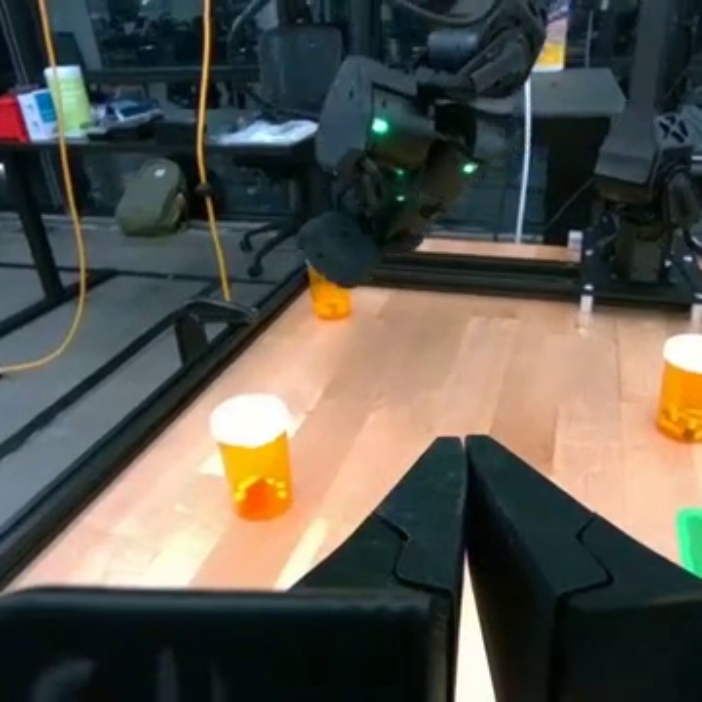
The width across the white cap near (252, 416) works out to 4.6 cm.
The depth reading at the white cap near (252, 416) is 37.9 cm.
